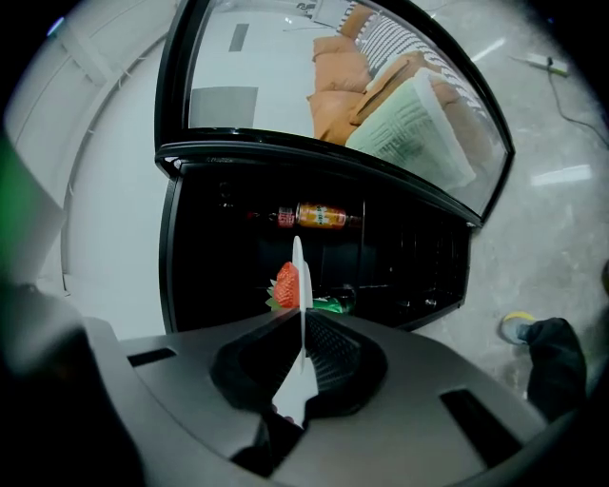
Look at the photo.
The distance from the camera to the point at (232,131) is 7 in.
Depth-wise, the point at (406,125) exceeds the point at (263,162) by 3 in.
Seen from the camera, the point at (341,119) lies at a depth of 20 in.
The z-distance from the camera to the point at (405,134) is 12 in.
The distance from the camera to the point at (376,126) exceeds that to the point at (235,136) by 7 in.
In the real scene, the point at (232,131) and the point at (341,119) are separated by 22 in, point to point.
